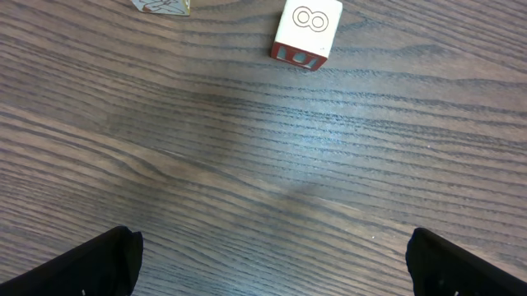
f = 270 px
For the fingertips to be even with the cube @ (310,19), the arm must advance 8.7 cm.
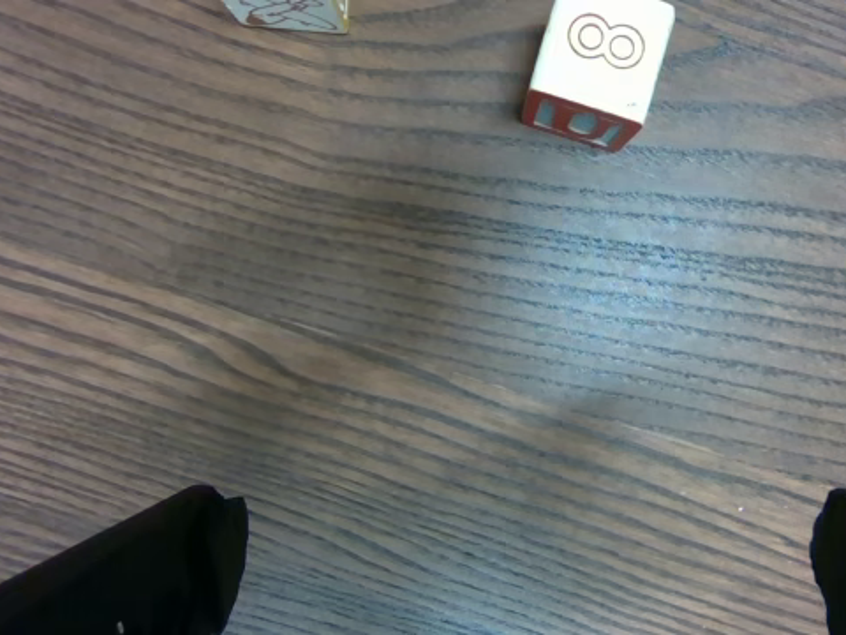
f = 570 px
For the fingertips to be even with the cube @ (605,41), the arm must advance 8.7 cm.
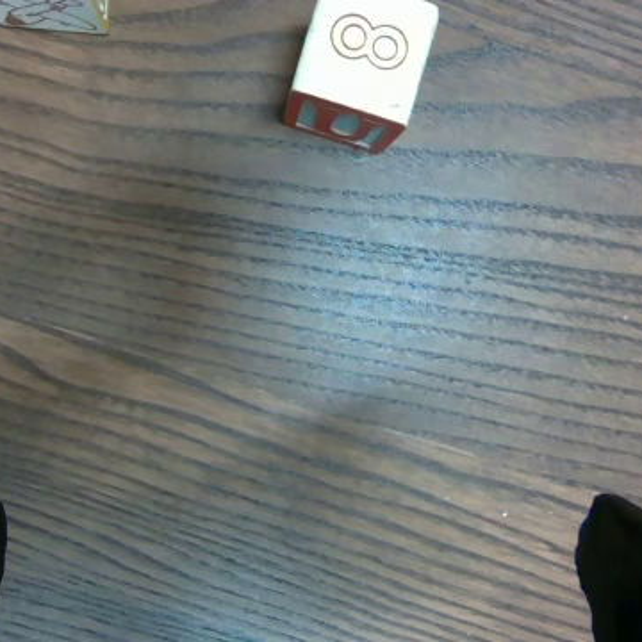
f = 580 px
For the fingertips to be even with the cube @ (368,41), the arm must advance 8.7 cm.
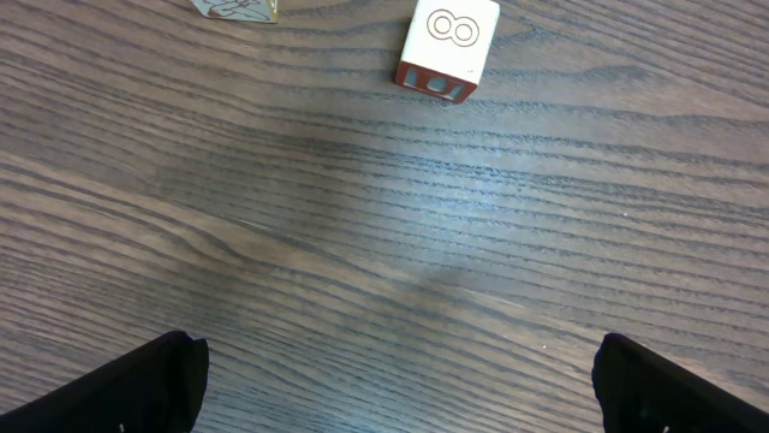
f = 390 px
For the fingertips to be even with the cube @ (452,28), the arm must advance 8.7 cm.
